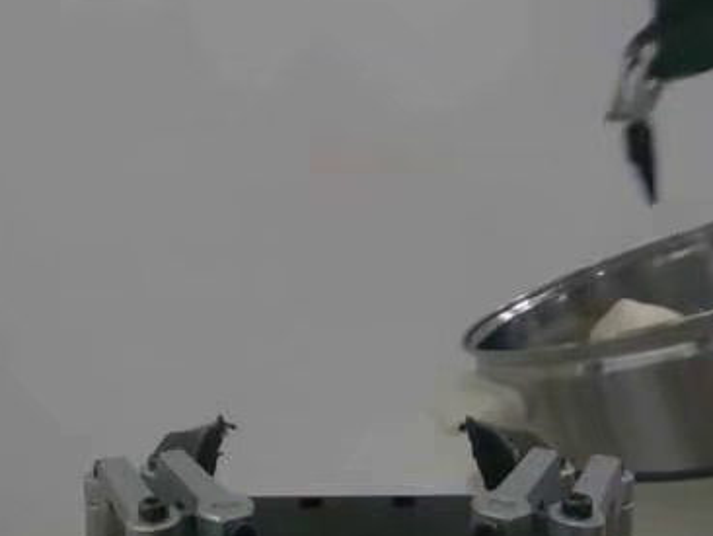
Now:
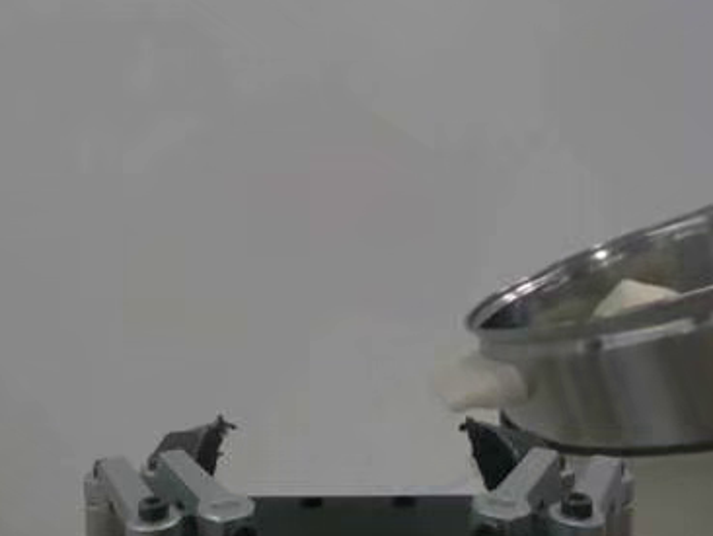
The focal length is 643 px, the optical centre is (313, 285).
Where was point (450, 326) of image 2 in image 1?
[449, 346]
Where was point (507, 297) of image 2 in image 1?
[504, 315]
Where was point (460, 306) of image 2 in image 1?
[461, 326]
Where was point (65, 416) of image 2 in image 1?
[52, 434]
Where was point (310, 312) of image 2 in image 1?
[303, 330]
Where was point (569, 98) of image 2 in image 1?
[564, 116]
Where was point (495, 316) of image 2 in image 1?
[492, 336]
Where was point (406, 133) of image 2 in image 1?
[400, 150]
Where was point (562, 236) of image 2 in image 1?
[556, 254]
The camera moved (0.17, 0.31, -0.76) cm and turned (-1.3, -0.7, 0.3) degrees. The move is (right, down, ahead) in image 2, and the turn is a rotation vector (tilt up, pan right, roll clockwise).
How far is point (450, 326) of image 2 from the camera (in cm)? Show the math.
Same point in image 1: (449, 346)
Lens distortion: small
With the camera's turn undone = (449, 346) rotated by (1.3, 0.7, -0.3) degrees = (457, 331)
Disparity in x = 457 − 450 = 7 px, too small to triangulate
Depth ≈ 71.9 cm
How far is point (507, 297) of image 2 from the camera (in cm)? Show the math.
Same point in image 1: (504, 315)
Lens distortion: small
With the camera's turn undone = (504, 315) rotated by (1.3, 0.7, -0.3) degrees = (513, 299)
Disparity in x = 513 − 507 = 6 px, too small to triangulate
Depth ≈ 49.6 cm
